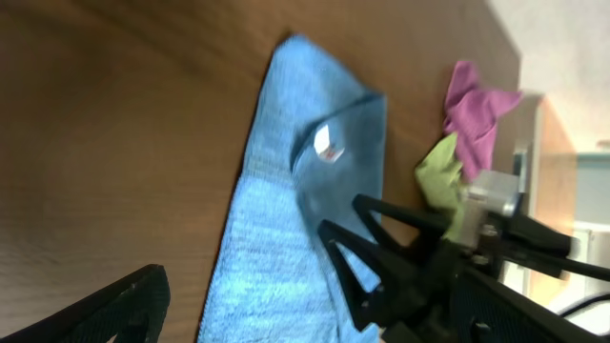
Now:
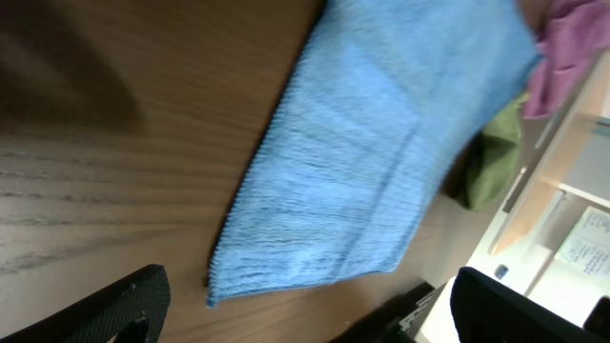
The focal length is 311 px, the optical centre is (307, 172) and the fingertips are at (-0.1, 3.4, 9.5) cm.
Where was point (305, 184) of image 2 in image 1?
[261, 288]
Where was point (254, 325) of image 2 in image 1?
out of view
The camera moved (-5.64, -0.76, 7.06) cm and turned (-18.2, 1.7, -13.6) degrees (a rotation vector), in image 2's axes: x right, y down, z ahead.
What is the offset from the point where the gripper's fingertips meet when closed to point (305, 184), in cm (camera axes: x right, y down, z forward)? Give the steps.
In image 1: (261, 288)
Lens distortion: small
Without the rotation = (261, 288) rotated by (18.2, -1.7, 13.6) degrees = (241, 171)
Disparity in x = 241 - 305 = -64 px
Pixels from centre = 241 - 307 = -66 px
Depth = (focal length × move right - pixels from centre × move ahead) / disparity = (311 × (-5.64) - (-66) × 7.06) / (-64) = (-1754.04 - (-465.96)) / (-64) = -1288.08 / (-64) = 20.1 cm
Right of the camera = (x - centre x) × depth / focal length = (305 - 307) × 20.1 / 311 = -0.1 cm
Down from the camera = (y - centre y) × depth / focal length = (184 - 172) × 20.1 / 311 = 0.8 cm
Offset = (right, down, depth) - fingertips = (-0.1, 0.8, 20.1) - (-0.1, 3.4, 9.5) = (0.0, -2.6, 10.6) cm
Between the fingers? no
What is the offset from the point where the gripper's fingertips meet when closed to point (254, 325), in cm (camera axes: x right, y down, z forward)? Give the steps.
In image 1: out of view, so can't triangulate
Depth ≈ 25.0 cm
Right of the camera = (x - centre x) × depth / focal length = (254 - 307) × 25.0 / 311 = -4.3 cm
Down from the camera = (y - centre y) × depth / focal length = (325 - 172) × 25.0 / 311 = 12.3 cm
Offset = (right, down, depth) - fingertips = (-4.3, 12.3, 25.0) - (-0.1, 3.4, 9.5) = (-4.2, 8.9, 15.5) cm
Between the fingers? no
